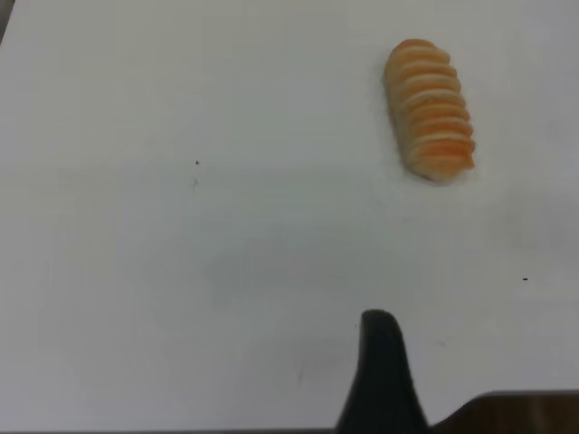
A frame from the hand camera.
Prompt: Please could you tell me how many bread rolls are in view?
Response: Just one.

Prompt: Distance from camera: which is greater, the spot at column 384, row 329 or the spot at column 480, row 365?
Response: the spot at column 480, row 365

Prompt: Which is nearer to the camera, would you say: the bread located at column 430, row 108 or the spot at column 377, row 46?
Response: the bread located at column 430, row 108

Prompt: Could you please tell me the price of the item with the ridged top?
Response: The photo can't show that.

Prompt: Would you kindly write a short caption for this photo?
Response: A ridged, golden-brown bread roll rests on a pale, flat surface.

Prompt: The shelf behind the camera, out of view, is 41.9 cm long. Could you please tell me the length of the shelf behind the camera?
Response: 41.9 cm.

